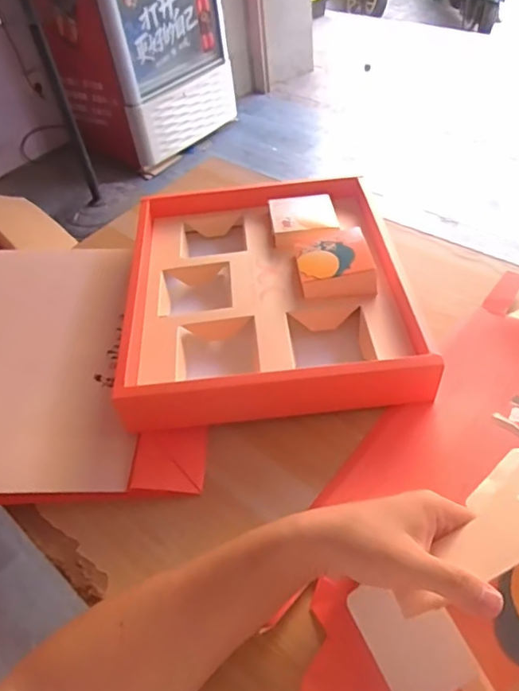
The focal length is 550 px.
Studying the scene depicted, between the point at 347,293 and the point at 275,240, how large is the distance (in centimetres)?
13.8

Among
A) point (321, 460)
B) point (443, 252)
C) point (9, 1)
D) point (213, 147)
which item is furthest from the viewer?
point (213, 147)

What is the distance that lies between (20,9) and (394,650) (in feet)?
7.05

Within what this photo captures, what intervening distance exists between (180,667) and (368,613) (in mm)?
138

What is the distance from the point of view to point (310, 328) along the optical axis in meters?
0.64

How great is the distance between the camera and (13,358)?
636 millimetres

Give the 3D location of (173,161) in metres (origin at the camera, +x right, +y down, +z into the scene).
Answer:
(-0.406, -0.873, 2.527)

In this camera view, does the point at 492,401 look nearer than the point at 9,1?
Yes

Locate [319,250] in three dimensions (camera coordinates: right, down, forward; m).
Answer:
(0.072, -0.115, 0.649)

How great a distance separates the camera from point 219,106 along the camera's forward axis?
257.1cm

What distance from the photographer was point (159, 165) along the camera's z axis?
8.123 ft

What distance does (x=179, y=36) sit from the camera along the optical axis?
7.438ft

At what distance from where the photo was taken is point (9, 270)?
0.73 meters

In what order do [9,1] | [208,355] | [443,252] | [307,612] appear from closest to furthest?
1. [307,612]
2. [208,355]
3. [443,252]
4. [9,1]

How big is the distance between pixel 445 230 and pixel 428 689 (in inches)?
71.79

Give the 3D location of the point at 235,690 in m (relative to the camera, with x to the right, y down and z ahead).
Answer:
(-0.018, 0.254, 0.420)

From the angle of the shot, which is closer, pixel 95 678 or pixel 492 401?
pixel 95 678

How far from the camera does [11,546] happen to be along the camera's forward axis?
55.37 inches

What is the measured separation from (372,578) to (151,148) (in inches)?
91.23

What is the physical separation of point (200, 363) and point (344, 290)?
0.18 metres

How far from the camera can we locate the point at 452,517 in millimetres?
406

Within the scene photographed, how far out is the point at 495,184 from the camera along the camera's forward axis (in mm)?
2175
